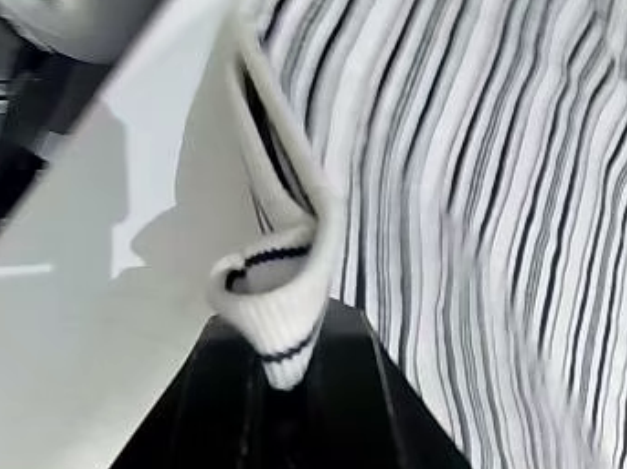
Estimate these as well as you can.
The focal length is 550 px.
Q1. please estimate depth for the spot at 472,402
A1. 16.7cm.

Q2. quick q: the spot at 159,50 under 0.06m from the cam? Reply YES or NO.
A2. NO.

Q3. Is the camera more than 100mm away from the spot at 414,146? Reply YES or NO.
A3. YES.

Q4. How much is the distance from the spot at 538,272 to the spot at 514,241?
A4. 1.6cm.

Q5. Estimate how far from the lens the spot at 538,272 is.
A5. 20.2cm.

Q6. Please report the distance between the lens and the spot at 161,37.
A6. 13.5cm.

